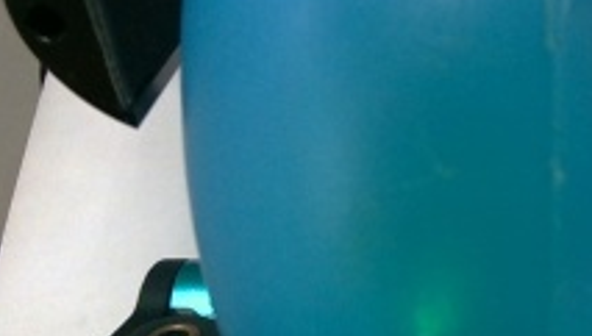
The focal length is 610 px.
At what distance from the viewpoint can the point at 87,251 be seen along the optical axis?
0.893 ft

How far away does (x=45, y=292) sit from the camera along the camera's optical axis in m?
0.26

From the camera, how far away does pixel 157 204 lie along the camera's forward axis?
0.28 metres

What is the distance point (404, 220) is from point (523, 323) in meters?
0.01

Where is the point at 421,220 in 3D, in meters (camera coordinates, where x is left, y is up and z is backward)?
(-0.010, -0.004, -0.048)

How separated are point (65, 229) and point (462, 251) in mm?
259

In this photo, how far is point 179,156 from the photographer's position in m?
0.29

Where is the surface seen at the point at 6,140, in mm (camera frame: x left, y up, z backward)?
(508, 48, -1196)

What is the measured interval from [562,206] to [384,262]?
15 mm

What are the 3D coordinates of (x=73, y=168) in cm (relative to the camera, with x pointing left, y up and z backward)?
(9.9, 0.0, -29.9)

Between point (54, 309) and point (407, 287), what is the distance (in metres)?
0.24

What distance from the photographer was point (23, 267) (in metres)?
0.27

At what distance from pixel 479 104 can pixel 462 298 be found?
0.02 metres

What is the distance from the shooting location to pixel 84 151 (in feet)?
1.00

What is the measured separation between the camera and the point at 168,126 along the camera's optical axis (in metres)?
0.30

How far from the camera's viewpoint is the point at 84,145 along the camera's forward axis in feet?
1.00

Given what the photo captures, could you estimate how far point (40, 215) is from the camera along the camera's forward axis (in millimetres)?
287
